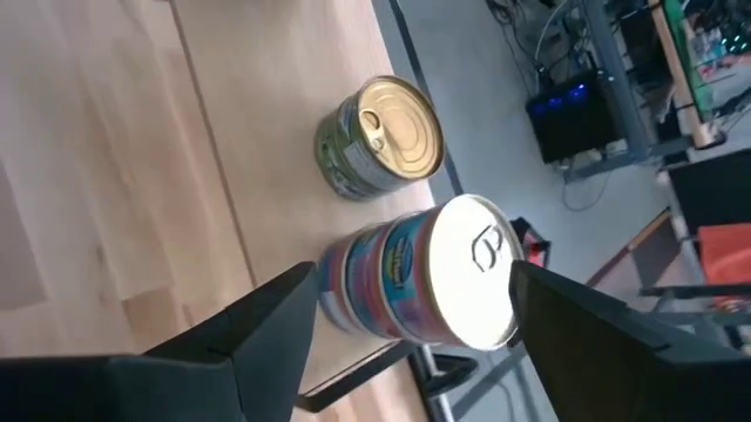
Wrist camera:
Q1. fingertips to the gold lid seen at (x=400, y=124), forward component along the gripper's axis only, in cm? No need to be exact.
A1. 20 cm.

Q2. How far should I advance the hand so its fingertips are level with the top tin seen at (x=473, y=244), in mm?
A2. 100 mm.

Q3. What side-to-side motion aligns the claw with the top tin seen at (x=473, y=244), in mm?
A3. Right 41 mm.

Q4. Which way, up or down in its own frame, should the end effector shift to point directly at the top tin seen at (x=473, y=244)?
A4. Down.

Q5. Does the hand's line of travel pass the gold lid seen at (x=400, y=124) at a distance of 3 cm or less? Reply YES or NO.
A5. YES.

